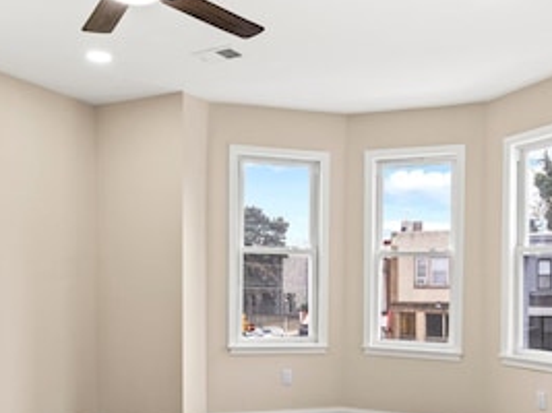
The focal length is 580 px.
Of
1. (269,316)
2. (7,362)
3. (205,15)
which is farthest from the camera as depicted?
(269,316)

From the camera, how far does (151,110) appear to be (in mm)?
4908

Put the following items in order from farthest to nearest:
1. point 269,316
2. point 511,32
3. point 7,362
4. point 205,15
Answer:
point 269,316 → point 7,362 → point 511,32 → point 205,15

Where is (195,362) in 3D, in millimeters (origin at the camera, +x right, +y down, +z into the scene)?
(-662, 1306, 4670)

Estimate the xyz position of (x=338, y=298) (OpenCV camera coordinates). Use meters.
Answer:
(0.56, 0.84, 5.05)

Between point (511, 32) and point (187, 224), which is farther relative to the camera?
point (187, 224)

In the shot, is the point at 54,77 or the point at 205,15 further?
the point at 54,77

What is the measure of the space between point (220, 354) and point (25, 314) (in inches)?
60.7

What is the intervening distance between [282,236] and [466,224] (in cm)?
158

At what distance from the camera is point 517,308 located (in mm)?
4276

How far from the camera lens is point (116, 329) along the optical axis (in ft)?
15.8

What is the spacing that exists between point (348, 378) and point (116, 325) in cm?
206

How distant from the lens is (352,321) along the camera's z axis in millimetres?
5020

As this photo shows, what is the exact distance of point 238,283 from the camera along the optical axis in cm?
499

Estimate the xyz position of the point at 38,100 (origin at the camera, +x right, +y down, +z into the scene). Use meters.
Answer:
(-1.80, -0.77, 4.67)

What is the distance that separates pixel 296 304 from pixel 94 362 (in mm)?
1797

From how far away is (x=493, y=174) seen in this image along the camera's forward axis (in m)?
4.57

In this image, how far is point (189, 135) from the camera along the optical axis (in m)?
4.80

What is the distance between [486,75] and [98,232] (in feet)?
10.9

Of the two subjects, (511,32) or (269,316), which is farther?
(269,316)

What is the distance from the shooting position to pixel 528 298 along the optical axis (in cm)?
423

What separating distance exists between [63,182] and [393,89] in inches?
106

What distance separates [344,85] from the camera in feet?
14.7
